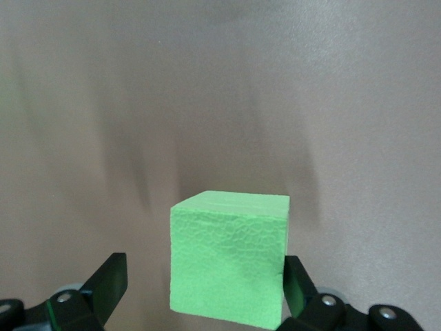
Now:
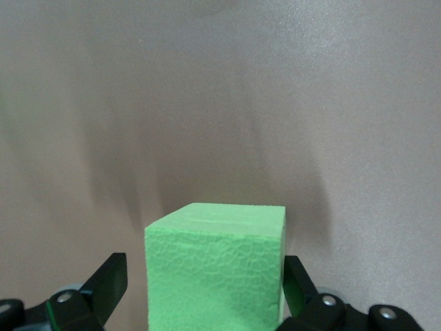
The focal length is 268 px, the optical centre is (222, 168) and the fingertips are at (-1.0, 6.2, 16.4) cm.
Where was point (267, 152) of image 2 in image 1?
[268, 146]
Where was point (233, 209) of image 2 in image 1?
[244, 196]
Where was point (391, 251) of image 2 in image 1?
[373, 237]
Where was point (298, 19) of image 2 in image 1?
[301, 30]
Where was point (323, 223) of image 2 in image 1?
[315, 211]
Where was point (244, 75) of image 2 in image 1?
[251, 78]
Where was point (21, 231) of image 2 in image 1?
[42, 211]
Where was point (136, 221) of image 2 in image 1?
[150, 208]
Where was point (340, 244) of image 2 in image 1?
[329, 229]
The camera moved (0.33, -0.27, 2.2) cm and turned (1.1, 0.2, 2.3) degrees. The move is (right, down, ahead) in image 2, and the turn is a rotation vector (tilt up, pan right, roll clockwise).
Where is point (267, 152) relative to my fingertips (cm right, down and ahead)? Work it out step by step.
Match in image 1: (268, 146)
Lens distortion: small
Without the rotation = (268, 146) rotated by (-1.1, -0.2, -2.3) degrees = (266, 149)
Shift in y = 149 - 152 = -3 px, too small to triangulate
Depth by eye ≈ 16.2 cm
Right of the camera = (x - centre x) · depth / focal length = (267 - 222) · 16.2 / 268 = 2.7 cm
Down from the camera = (y - centre y) · depth / focal length = (152 - 168) · 16.2 / 268 = -1.0 cm
Offset = (right, down, depth) - fingertips = (2.7, -1.0, 16.2) - (-1.0, 6.2, 16.4) = (3.7, -7.2, -0.2) cm
Would closing now pinch that exact spot? no
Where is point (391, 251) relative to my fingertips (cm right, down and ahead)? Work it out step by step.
Match in image 1: (373, 237)
Lens distortion: small
Without the rotation = (373, 237) rotated by (-1.1, -0.2, -2.3) degrees = (375, 236)
Shift in x = 375 - 391 = -16 px
Pixels from centre = 375 - 222 = 153 px
Depth = (focal length · move right - pixels from centre · move ahead) / shift = (268 · 0.33 - 153 · 2.2) / (-16) = (88.44 - 336.6) / (-16) = -248.16 / (-16) = 15.5 cm
Right of the camera ≈ 9.9 cm
Down from the camera ≈ 4.9 cm
Offset = (right, down, depth) - fingertips = (9.9, 4.9, 15.5) - (-1.0, 6.2, 16.4) = (10.9, -1.3, -0.9) cm
Would closing now pinch that exact spot? no
